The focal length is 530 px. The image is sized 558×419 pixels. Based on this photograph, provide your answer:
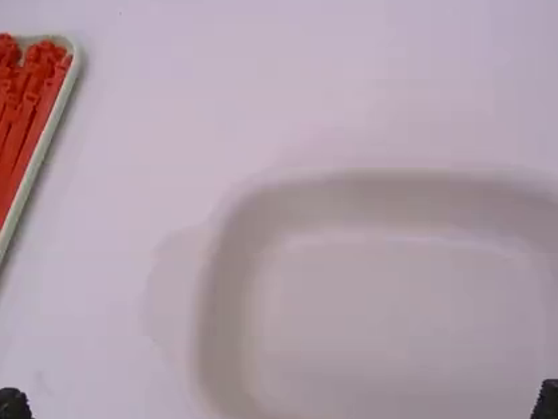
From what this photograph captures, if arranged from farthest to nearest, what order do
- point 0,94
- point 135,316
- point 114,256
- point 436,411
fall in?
1. point 0,94
2. point 114,256
3. point 135,316
4. point 436,411

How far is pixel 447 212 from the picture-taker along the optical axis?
0.274 meters

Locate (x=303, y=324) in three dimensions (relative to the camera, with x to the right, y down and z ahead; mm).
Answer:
(13, 60, 272)

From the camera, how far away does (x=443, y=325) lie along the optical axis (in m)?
0.257

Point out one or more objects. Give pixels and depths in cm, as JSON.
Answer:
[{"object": "dish", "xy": [400, 321], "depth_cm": 26.2}]

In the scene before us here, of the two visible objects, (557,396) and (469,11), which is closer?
(557,396)

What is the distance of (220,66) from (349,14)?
100mm

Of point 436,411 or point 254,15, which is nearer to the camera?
point 436,411

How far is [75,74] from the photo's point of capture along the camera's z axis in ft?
1.287

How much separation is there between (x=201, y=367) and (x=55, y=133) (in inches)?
8.93

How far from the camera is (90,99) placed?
0.387 m

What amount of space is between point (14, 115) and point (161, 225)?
0.149m

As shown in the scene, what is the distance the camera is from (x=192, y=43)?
396 mm

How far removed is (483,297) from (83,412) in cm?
21.5

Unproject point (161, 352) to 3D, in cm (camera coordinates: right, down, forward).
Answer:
(-6.3, 7.7, 28.1)

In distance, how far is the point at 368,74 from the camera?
0.347 metres

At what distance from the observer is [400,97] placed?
13.12 inches

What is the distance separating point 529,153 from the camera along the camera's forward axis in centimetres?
29.6
